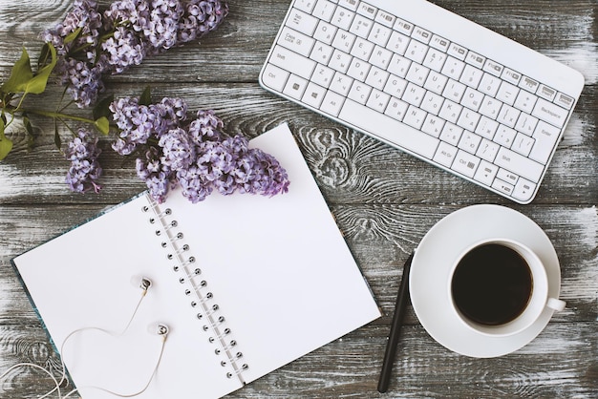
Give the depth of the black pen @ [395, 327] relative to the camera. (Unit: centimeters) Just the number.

91.5

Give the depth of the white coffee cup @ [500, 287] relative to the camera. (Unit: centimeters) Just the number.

88.2

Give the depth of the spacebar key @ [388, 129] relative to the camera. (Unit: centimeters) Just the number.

89.8

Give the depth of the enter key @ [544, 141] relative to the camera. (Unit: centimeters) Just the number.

90.2

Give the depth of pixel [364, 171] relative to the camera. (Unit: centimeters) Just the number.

92.7

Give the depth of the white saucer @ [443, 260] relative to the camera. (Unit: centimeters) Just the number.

88.3

